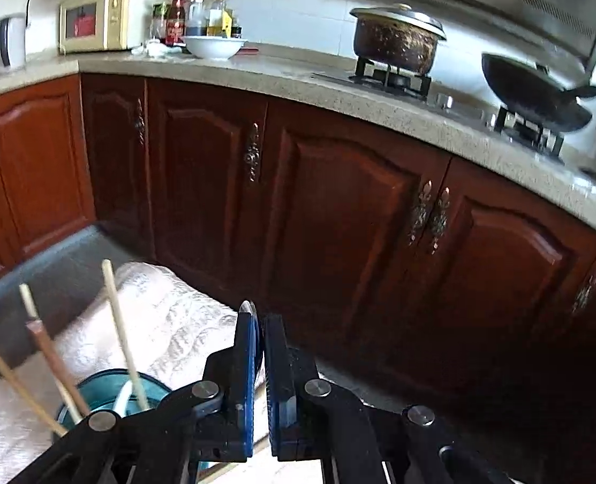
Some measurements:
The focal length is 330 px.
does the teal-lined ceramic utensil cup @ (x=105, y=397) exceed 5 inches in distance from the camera yes
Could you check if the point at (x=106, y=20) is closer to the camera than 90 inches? yes
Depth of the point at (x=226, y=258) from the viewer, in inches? 38.1 inches
